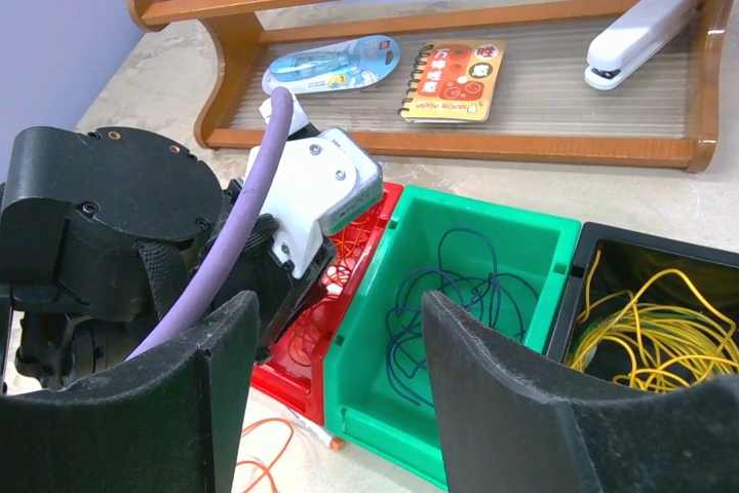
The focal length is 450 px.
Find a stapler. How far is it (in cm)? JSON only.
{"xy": [648, 26], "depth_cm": 34.6}
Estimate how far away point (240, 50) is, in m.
0.56
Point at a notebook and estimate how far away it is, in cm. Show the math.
Location: (452, 84)
Endpoints: (409, 81), (495, 81)
Size in pixels = 495 - 409 = 86 px
Real size ≈ 8.2 cm
Depth = focal length × real size / size in pixels = 450 × 8.2 / 86 = 42.9 cm
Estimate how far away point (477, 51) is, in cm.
43.7
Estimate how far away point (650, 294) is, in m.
0.29
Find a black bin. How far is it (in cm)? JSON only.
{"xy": [730, 276], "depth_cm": 24.1}
